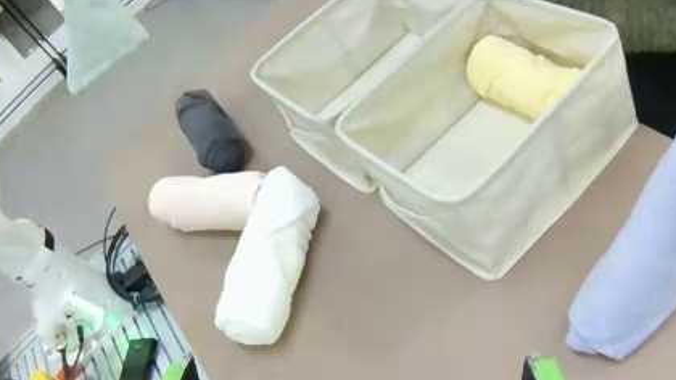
Prompt: I need the length of the white roll at pixel (263, 272). (in millimetres) Leave out the unit.
Response: 221

Prompt: The white roll at pixel (263, 272) less wide than 40mm?
Response: no

Prompt: what is distance between the blue towel at pixel (643, 277) and the yellow roll at pixel (511, 76)
(in millimetres) Leave out the unit.
Response: 313

Prompt: I want to know how far the yellow roll at pixel (511, 76) is from the camera. (in millimetres) Leave out the unit.
Response: 679

